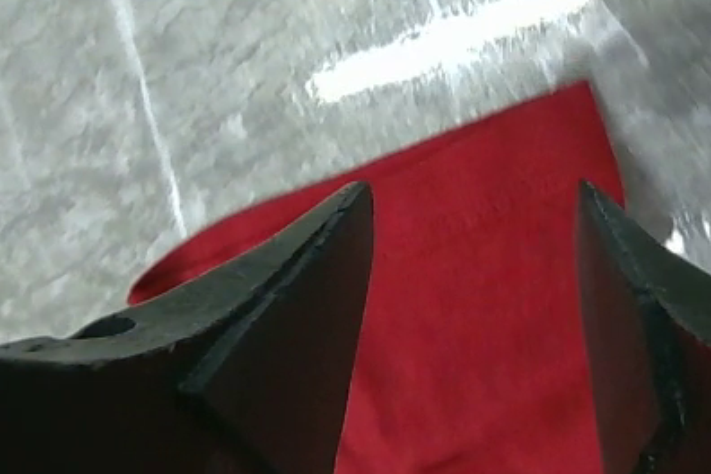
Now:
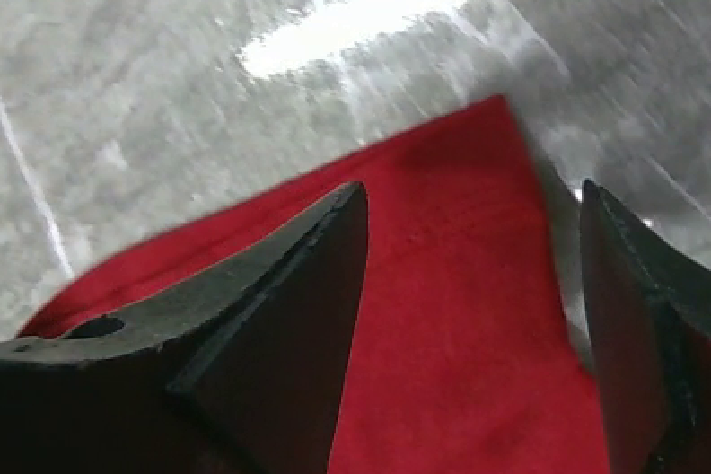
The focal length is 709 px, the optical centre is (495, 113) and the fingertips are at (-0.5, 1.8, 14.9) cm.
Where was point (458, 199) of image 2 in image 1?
[542, 174]
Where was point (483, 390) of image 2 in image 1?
[556, 349]
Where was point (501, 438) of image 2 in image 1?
[564, 403]
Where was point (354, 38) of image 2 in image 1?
[460, 27]
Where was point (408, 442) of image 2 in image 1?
[482, 396]
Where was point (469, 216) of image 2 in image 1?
[551, 189]
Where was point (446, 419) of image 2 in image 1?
[519, 375]
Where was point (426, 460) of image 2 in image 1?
[498, 414]
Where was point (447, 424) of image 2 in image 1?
[520, 380]
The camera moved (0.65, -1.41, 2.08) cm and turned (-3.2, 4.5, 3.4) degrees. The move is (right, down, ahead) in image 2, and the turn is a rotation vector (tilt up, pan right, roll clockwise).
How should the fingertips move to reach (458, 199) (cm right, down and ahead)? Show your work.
Same point in image 1: (542, 174)
Lens distortion: small
Corrected for the turn = (542, 174) rotated by (3.2, -4.5, -3.4) degrees = (489, 133)
Disparity in y = 133 − 199 = -66 px
Pixels from centre = 133 − 113 = 20 px
Depth = (focal length × move down − pixels from centre × move ahead) / disparity = (709 × (-1.41) − 20 × 2.08) / (-66) = (-999.69 − 41.6) / (-66) = -1041.29 / (-66) = 15.8 cm
Right of the camera = (x − centre x) × depth / focal length = (458 − 495) × 15.8 / 709 = -0.8 cm
Down from the camera = (y − centre y) × depth / focal length = (199 − 113) × 15.8 / 709 = 1.9 cm
From the fingertips = (right, down, depth) − fingertips = (-0.8, 1.9, 15.8) − (-0.5, 1.8, 14.9) = (-0.3, 0.1, 0.9) cm
Between the fingers? yes
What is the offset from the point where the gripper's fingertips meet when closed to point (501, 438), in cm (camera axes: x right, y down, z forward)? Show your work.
Same point in image 1: (564, 403)
Lens distortion: small
Corrected for the turn = (564, 403) rotated by (3.2, -4.5, -3.4) degrees = (523, 354)
Disparity in y = 354 − 438 = -84 px
Pixels from centre = 354 − 113 = 241 px
Depth = (focal length × move down − pixels from centre × move ahead) / disparity = (709 × (-1.41) − 241 × 2.08) / (-84) = (-999.69 − 501.28) / (-84) = -1500.97 / (-84) = 17.9 cm
Right of the camera = (x − centre x) × depth / focal length = (501 − 495) × 17.9 / 709 = 0.2 cm
Down from the camera = (y − centre y) × depth / focal length = (438 − 113) × 17.9 / 709 = 8.2 cm
From the fingertips = (right, down, depth) − fingertips = (0.2, 8.2, 17.9) − (-0.5, 1.8, 14.9) = (0.7, 6.4, 3.0) cm
Between the fingers? no
